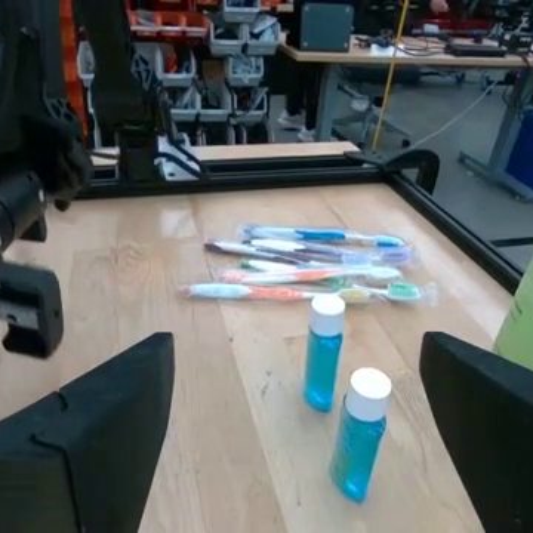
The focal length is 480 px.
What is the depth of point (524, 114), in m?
2.815
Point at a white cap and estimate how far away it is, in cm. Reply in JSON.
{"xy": [369, 394], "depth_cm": 26.0}
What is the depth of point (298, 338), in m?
0.428
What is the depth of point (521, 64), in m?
2.463
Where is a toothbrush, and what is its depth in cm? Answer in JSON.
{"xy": [253, 231], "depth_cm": 57.3}
